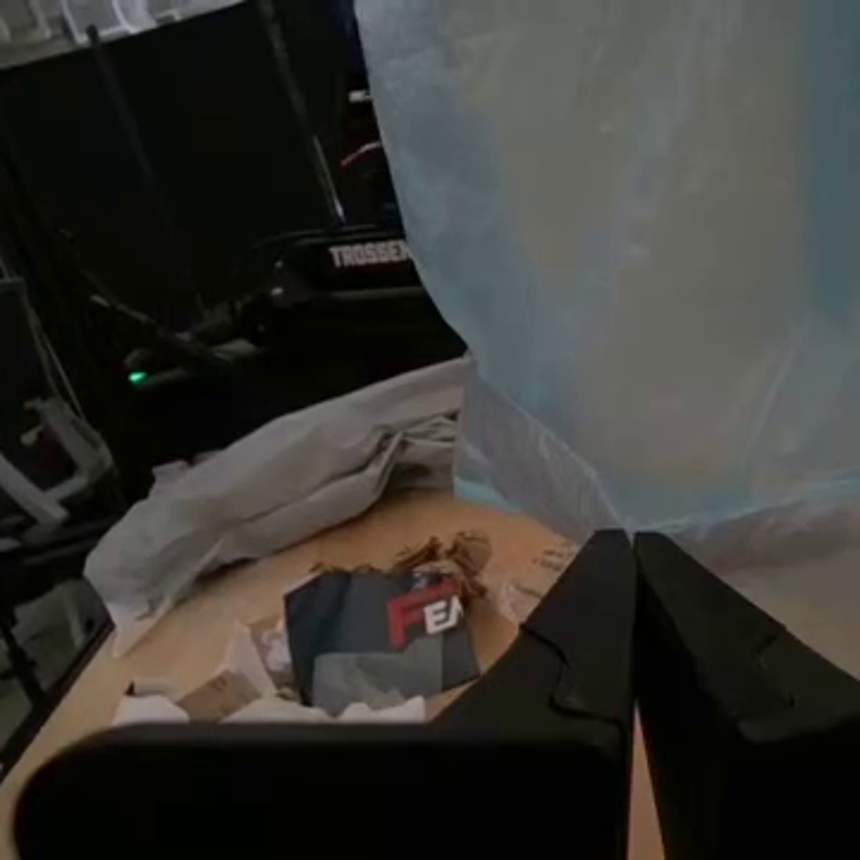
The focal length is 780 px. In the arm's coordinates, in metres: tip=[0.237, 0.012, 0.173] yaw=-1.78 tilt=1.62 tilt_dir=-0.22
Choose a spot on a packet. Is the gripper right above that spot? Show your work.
Packet: at (383, 634)
Spot straight below the gripper: below the picture
Error right in the picture ≈ -0.147 m
Error up in the picture ≈ 0.275 m
Picture right, in the arm's axes = (cos(yaw), sin(yaw)) = (cos(-1.78), sin(-1.78)) = (-0.208, -0.978)
Picture up, in the arm's axes = (-sin(yaw), cos(yaw)) = (0.978, -0.208)
Move = error right · picture right + error up · picture up = -0.147 · (-0.208, -0.978) + 0.275 · (0.978, -0.208) = (0.300, 0.087) m
Target = tip + move = (0.237, 0.012) + (0.300, 0.087) = (0.537, 0.099) m
Distance to move = √(0.300² + 0.087²) = 0.312 m
Lined up (within 0.02 m)? 0.312 ≥ 0.02, so no
